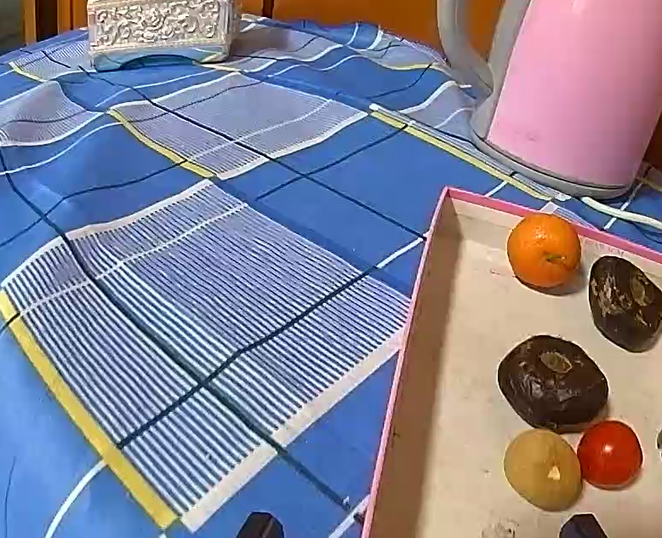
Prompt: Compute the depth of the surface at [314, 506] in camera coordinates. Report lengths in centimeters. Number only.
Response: 15.9

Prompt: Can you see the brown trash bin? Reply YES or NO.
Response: NO

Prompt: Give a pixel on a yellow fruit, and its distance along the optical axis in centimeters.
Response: [542, 467], 15.3cm

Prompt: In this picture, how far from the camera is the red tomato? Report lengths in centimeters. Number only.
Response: 16.0

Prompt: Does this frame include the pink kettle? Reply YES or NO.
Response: YES

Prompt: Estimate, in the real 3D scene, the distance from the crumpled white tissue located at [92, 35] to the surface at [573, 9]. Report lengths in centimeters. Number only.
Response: crumpled white tissue not found

